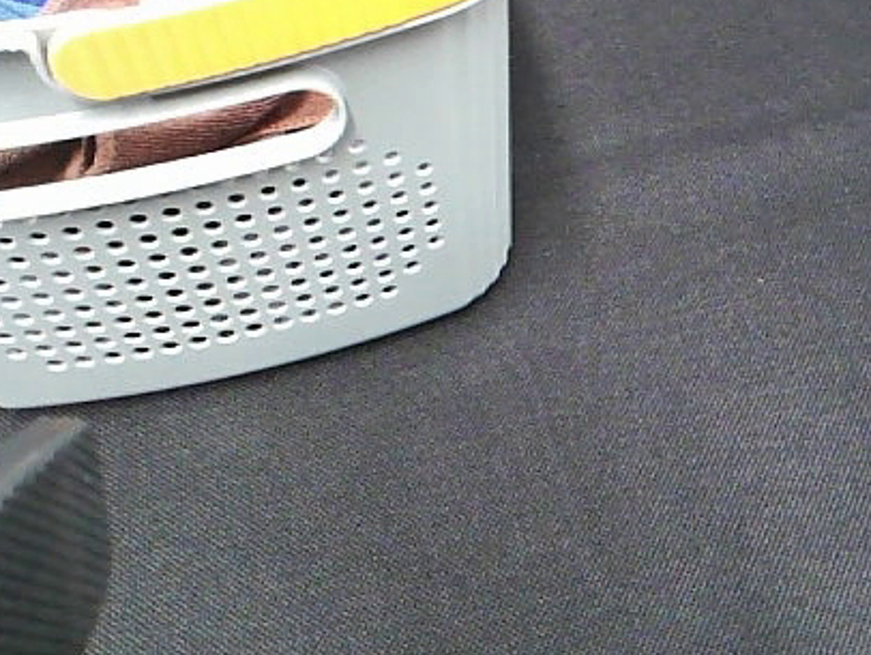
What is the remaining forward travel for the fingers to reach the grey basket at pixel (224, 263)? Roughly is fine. ~0.23 m
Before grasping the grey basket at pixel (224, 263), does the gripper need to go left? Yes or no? Yes
